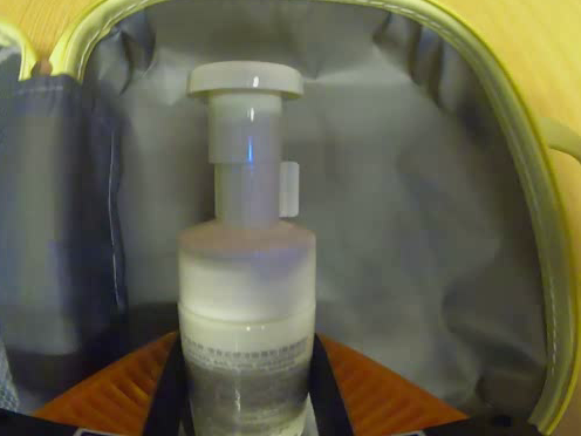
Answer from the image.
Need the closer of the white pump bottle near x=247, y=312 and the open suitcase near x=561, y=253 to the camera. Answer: The white pump bottle is in front.
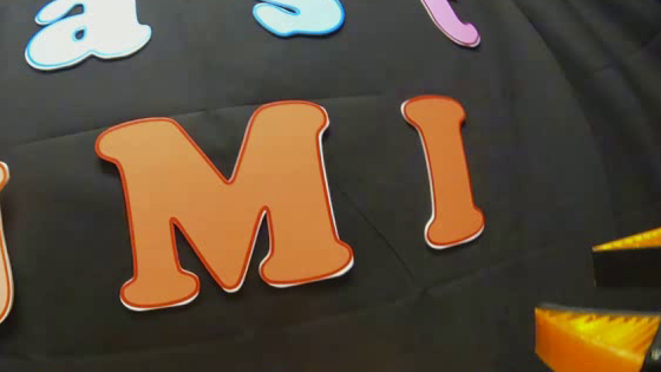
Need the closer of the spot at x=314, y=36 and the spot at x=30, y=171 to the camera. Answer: The spot at x=30, y=171 is in front.
